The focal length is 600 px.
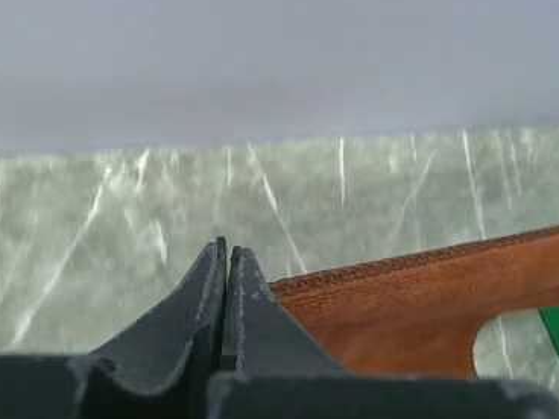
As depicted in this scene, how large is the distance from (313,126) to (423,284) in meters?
0.293

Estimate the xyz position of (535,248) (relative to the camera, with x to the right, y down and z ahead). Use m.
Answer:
(0.107, 0.016, 0.253)

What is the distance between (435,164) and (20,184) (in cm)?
36.6

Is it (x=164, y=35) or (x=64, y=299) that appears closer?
(x=164, y=35)

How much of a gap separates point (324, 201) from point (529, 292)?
0.810 ft

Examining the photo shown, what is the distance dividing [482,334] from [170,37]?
1.176 ft

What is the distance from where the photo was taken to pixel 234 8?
318 mm

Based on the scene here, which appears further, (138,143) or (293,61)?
(138,143)

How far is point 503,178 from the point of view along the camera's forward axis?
60.0cm

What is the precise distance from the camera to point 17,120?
1.188ft

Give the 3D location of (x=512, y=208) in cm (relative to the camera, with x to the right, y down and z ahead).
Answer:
(22.7, -0.1, 58.9)

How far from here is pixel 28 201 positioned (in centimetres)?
39.3

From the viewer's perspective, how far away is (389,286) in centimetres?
20.8

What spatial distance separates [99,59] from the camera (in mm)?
327

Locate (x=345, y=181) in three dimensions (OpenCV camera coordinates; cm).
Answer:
(5.6, -2.4, 51.4)

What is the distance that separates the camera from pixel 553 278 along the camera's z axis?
0.268m

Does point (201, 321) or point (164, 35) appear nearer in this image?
point (201, 321)

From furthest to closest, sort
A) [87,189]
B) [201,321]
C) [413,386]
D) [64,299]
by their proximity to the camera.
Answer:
[87,189], [64,299], [201,321], [413,386]

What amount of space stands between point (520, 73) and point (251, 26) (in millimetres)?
282

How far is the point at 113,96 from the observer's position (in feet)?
1.203

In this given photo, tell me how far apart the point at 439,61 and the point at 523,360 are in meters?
0.267

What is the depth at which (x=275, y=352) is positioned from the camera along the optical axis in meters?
0.083

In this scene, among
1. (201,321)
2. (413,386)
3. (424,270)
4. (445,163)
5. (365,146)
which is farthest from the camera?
(445,163)
